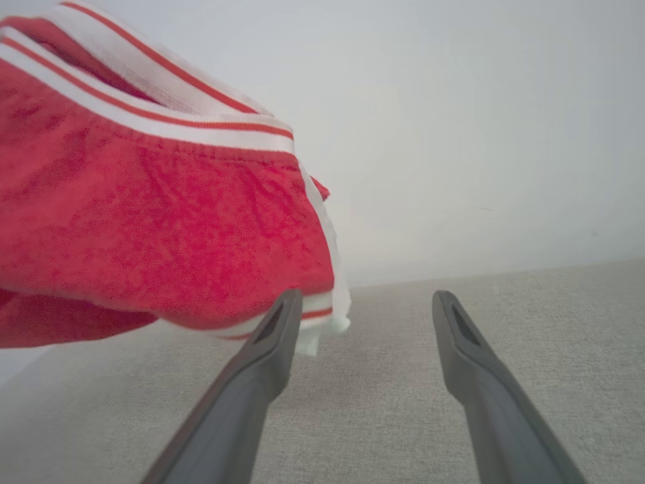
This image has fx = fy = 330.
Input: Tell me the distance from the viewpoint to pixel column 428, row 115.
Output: 453 mm.
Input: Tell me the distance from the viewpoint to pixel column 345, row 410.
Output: 243 mm.
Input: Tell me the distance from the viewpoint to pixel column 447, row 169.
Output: 477 mm.
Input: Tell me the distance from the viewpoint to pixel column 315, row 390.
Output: 270 mm.
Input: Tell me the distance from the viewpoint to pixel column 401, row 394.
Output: 238 mm.
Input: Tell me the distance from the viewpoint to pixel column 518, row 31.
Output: 379 mm.
